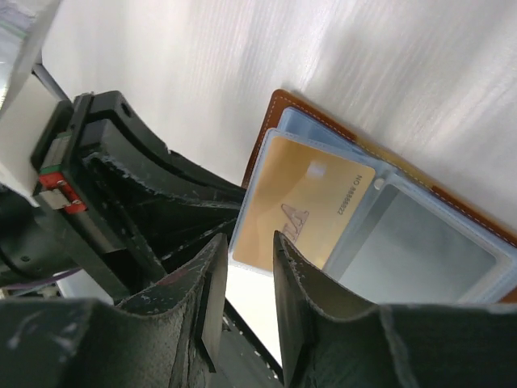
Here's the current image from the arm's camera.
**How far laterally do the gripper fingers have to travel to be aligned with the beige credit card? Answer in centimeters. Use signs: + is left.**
-2.9

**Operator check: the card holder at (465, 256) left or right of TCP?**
right

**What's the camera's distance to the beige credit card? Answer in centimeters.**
15.8

